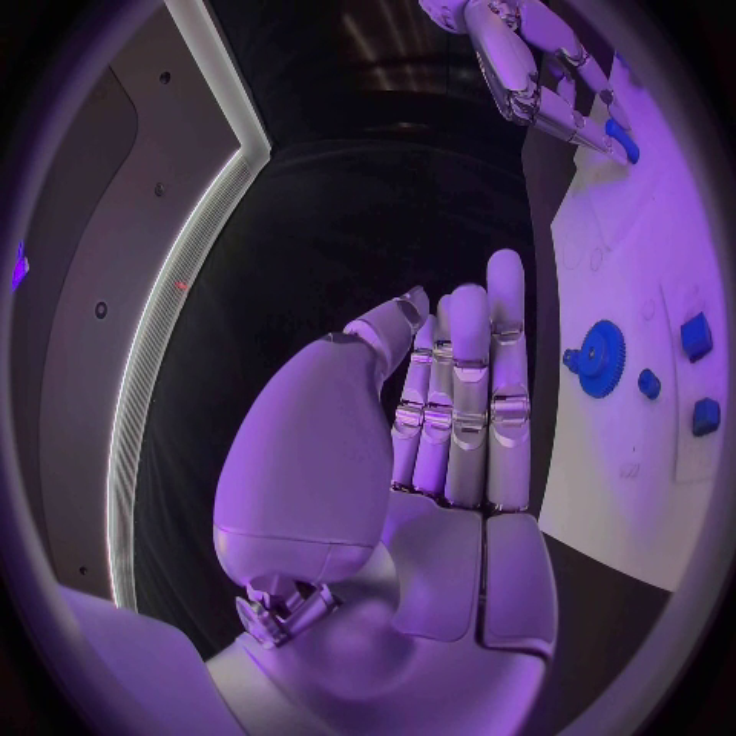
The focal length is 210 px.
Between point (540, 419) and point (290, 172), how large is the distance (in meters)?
1.53

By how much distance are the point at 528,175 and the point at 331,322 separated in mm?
683

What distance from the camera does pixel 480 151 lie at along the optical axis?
720mm

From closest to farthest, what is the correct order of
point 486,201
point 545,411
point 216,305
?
point 545,411 → point 486,201 → point 216,305

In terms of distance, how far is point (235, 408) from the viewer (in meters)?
0.72

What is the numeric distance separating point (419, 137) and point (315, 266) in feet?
2.72

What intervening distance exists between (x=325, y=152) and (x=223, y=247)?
80.0cm

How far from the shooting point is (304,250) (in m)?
0.81

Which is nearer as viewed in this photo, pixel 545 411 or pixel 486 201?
pixel 545 411

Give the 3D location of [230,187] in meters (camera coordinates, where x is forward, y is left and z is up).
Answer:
(1.104, 1.029, 1.062)

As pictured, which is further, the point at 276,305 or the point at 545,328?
the point at 276,305

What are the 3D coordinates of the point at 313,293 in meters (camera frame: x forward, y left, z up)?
(0.744, 0.213, 0.223)

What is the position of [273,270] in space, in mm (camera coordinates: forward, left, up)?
(836, 434, 349)

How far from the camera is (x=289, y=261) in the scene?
2.701ft

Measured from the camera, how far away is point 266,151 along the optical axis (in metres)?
1.17

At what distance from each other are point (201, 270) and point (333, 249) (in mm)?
1030

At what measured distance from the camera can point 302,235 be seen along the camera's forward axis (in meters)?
0.84

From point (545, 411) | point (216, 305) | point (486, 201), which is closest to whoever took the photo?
point (545, 411)

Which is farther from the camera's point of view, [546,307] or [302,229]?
[302,229]

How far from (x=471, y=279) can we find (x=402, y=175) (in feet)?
1.78

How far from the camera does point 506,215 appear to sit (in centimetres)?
61.7

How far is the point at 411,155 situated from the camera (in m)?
0.81

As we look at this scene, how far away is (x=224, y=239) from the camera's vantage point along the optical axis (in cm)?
105.8
